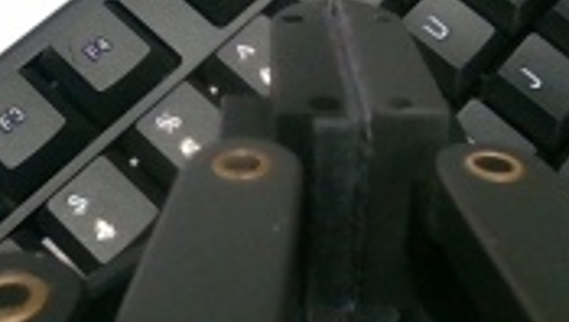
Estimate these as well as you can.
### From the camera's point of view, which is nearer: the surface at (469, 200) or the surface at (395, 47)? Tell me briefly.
That's the surface at (469, 200).

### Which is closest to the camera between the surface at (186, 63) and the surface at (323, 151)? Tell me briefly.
Looks like the surface at (323, 151).

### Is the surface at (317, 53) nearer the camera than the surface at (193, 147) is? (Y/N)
Y

